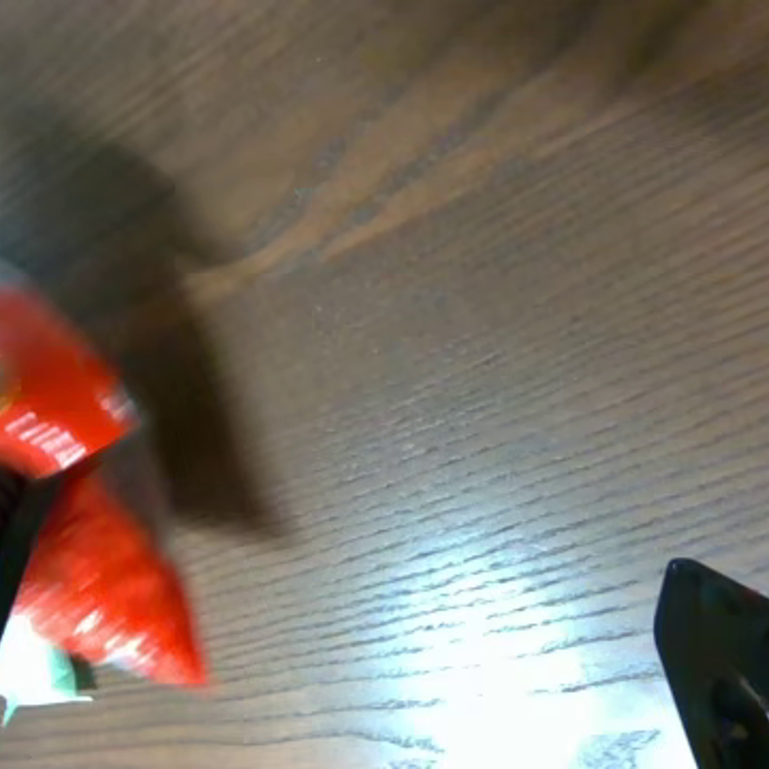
**Question:** Where is the red pouch at (101, 594) left-right relative to the gripper fingers, and how far? Spell it out.
**Answer:** Left sixty-eight millimetres

**Question:** Would moving the gripper 210 millimetres in its pointing direction leave it still before the red pouch at (101, 594)? Write 1 for yes and 0 for no.
**Answer:** 0

